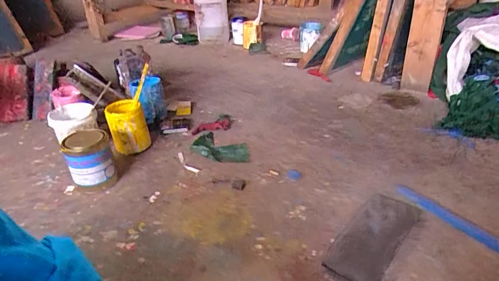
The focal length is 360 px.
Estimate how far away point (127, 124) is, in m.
1.00
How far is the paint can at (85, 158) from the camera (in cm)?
89.6
